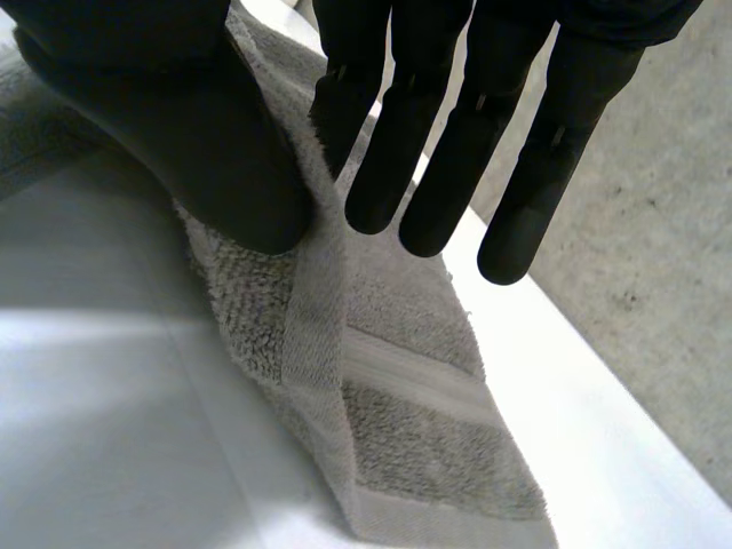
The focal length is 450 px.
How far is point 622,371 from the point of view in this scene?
1.835 ft

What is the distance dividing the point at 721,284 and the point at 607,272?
0.114 meters

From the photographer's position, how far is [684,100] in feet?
1.696

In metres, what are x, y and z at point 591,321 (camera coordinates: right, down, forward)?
(0.297, 0.066, 0.580)

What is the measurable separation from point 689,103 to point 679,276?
0.200 m

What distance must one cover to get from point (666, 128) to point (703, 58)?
80 millimetres

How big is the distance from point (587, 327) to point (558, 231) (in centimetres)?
13.1

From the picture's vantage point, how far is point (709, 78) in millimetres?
502

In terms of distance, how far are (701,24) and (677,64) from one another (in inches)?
1.72

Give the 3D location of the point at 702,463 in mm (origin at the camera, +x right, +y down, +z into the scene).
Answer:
(391, 222, 512)

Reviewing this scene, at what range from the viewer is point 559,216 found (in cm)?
60.2

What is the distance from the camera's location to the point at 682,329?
1.717 ft

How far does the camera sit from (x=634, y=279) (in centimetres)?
55.2

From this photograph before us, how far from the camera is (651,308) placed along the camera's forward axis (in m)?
0.541

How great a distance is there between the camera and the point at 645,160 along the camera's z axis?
0.542 metres

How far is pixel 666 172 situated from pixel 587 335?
22.0 centimetres

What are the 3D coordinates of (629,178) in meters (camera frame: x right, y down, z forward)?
(0.331, -0.113, 0.552)

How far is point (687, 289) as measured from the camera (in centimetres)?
52.0
